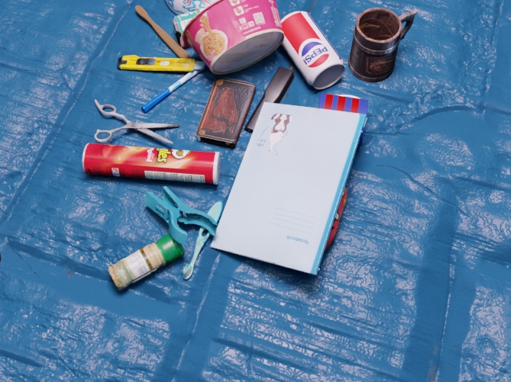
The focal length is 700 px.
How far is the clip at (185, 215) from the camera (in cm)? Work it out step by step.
Edge pixels: (147, 192), (213, 235)
Real size across the view: about 12.0 cm
Size in pixels = sqrt((213 - 147)^2 + (235 - 192)^2) = 79 px
Depth = focal length * real size / size in pixels = 700 * 12.0 / 79 = 106.3 cm
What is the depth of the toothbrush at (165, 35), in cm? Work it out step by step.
Edge pixels: (134, 6), (186, 58)
Real size across the view: about 13.5 cm
Size in pixels = sqrt((186 - 134)^2 + (58 - 6)^2) = 74 px
Depth = focal length * real size / size in pixels = 700 * 13.5 / 74 = 127.7 cm
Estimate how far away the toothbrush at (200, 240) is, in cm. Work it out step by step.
Edge pixels: (220, 200), (184, 279)
Real size across the view: about 13.1 cm
Size in pixels = sqrt((220 - 184)^2 + (279 - 200)^2) = 87 px
Depth = focal length * real size / size in pixels = 700 * 13.1 / 87 = 105.4 cm
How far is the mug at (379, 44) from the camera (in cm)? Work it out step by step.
Edge pixels: (389, 9), (360, 79)
Real size across the view: about 12.8 cm
Size in pixels = sqrt((389 - 360)^2 + (79 - 9)^2) = 76 px
Depth = focal length * real size / size in pixels = 700 * 12.8 / 76 = 117.9 cm
